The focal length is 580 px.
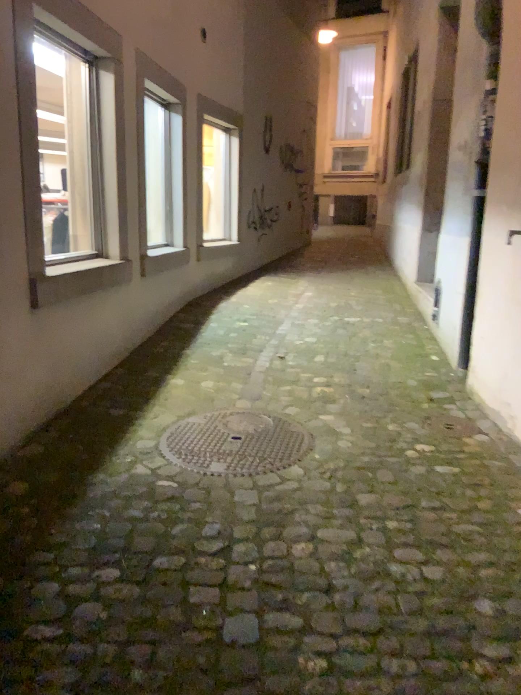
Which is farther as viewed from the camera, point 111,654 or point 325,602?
point 325,602

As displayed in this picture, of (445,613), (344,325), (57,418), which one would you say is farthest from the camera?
(344,325)

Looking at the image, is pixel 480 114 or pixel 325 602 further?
pixel 480 114

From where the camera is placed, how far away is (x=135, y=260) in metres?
3.78

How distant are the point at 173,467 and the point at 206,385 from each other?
37.7 inches

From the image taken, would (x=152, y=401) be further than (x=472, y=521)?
Yes

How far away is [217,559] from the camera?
182 cm

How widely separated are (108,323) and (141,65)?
1.73m

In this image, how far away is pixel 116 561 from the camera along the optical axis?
5.96 feet

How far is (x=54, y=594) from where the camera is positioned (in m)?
1.68

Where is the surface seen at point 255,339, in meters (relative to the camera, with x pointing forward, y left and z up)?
(4.19, 0.03, 0.00)

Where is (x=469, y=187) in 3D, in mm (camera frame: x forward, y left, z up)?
(3330, -1211, 879)

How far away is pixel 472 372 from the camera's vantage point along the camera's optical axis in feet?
10.4

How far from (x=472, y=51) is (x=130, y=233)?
2.37 meters

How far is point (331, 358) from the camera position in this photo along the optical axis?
3.77 meters

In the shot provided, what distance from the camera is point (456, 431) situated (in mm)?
2744

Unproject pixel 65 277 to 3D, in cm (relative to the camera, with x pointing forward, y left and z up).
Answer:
(289, 97, 32)

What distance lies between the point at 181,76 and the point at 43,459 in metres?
3.34

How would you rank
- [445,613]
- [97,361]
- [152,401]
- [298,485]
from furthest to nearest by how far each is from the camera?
[97,361] > [152,401] > [298,485] > [445,613]

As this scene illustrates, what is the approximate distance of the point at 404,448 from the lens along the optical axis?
2.57 m

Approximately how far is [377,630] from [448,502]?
733 mm

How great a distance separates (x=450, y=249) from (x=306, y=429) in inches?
68.2

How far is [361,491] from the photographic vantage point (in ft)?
7.29
